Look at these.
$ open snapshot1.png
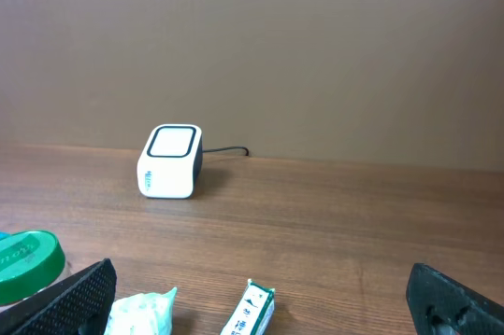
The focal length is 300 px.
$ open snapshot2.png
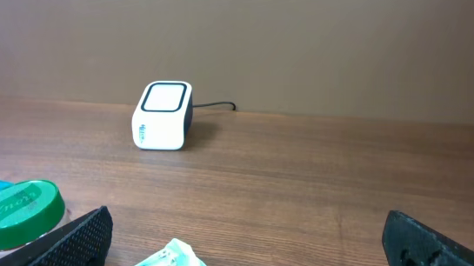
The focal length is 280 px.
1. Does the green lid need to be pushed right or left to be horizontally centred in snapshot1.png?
right
